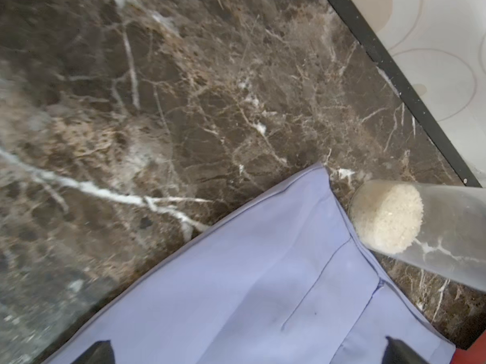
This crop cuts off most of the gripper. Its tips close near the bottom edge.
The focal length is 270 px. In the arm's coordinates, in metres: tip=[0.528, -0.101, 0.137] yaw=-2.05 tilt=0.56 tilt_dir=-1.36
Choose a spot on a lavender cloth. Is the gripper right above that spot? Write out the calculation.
Lavender cloth: at (246, 333)
Going straight down, the gripper lands at: (179, 261)
Gap right in the picture ≈ 0.053 m
Gap up in the picture ≈ -0.066 m
Picture right, in the arm's axes = (cos(yaw), sin(yaw)) = (cos(-2.05), sin(-2.05)) = (-0.461, -0.887)
Picture up, in the arm's axes = (-sin(yaw), cos(yaw)) = (0.887, -0.461)
Move = gap right * picture right + gap up * picture up = 0.053 * (-0.461, -0.887) + (-0.066) * (0.887, -0.461) = (-0.083, -0.017) m
Target = tip + move = (0.528, -0.101) + (-0.083, -0.017) = (0.445, -0.118) m
Distance to move = sqrt((-0.083)^2 + (-0.017)^2) = 0.085 m
Lined up (within 0.02 m)? 0.085 >= 0.02, so no
